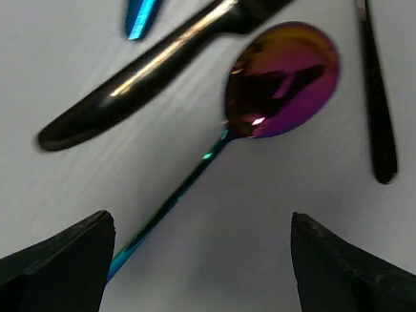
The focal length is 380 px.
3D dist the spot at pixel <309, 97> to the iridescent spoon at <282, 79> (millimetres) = 13
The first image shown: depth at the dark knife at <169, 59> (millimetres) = 163
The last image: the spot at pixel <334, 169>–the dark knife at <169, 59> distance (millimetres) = 89
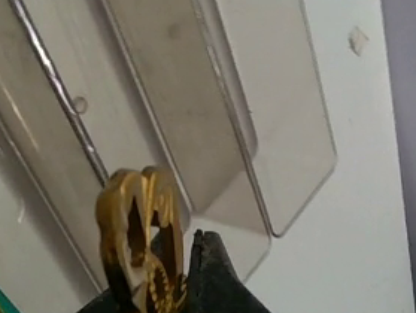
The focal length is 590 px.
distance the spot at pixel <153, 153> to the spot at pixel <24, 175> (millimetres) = 84
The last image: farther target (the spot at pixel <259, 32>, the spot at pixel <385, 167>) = spot at pixel <385, 167>
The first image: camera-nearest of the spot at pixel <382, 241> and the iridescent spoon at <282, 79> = iridescent spoon at <282, 79>
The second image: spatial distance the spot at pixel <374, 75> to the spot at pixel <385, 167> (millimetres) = 101
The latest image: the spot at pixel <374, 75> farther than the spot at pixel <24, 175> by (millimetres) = 265
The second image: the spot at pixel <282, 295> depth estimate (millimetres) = 472
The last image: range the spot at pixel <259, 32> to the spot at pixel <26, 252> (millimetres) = 182
